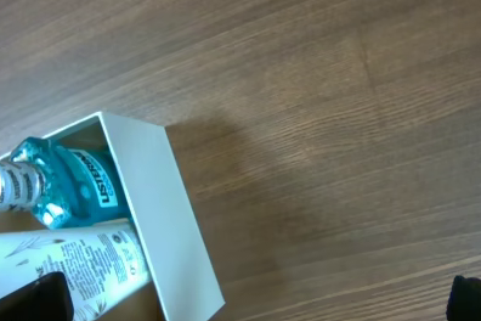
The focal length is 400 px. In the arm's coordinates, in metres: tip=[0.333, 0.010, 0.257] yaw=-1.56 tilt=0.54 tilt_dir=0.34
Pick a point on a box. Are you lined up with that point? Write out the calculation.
Box: at (170, 223)
Where the gripper would land: (328, 211)
Offset right in the image ~ -0.129 m
Offset up in the image ~ -0.009 m
Image right, in the arm's axes = (cos(yaw), sin(yaw)) = (cos(-1.56), sin(-1.56)) = (0.011, -1.000)
Image up, in the arm's axes = (-sin(yaw), cos(yaw)) = (1.000, 0.011)
Move = offset right * image right + offset up * image up = -0.129 * (0.011, -1.000) + (-0.009) * (1.000, 0.011) = (-0.010, 0.129) m
New position = tip + move = (0.333, 0.010) + (-0.010, 0.129) = (0.323, 0.139) m
Distance to move = sqrt((-0.010)**2 + 0.129**2) = 0.129 m
Lined up (within 0.02 m)? 0.129 >= 0.02, so no
